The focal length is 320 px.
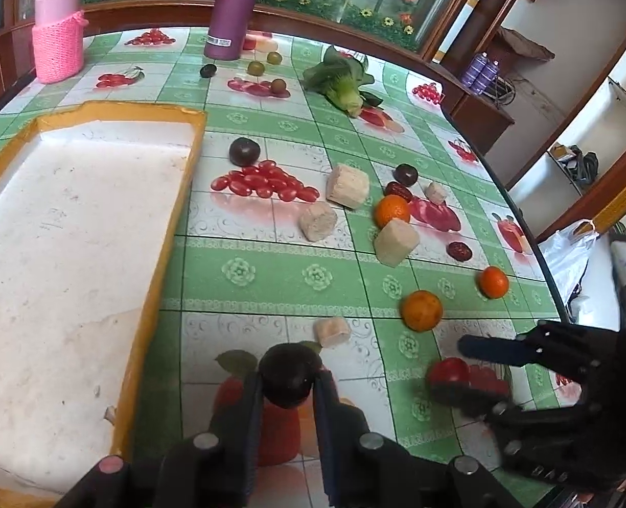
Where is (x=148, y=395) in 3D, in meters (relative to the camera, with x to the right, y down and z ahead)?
(-0.089, 0.075, 0.141)

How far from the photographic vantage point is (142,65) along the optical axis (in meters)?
0.36

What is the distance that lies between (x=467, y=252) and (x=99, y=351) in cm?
33.3

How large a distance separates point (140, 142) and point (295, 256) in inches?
7.10

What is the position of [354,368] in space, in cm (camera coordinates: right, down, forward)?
(2.8, 7.6, 19.8)

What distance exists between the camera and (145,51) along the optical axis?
0.39 metres

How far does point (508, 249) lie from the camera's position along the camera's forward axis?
0.38 m

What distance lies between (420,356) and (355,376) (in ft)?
0.20

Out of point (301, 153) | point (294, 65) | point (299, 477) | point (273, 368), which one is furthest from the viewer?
point (294, 65)

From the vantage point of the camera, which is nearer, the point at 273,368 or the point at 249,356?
the point at 273,368

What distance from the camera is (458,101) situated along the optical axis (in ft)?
4.16

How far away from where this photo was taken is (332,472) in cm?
6.5

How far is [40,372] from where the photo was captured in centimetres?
11.9

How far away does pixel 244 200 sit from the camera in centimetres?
25.1

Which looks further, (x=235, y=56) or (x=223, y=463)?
(x=235, y=56)

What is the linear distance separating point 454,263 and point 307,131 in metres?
0.22

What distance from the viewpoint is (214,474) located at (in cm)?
6.2
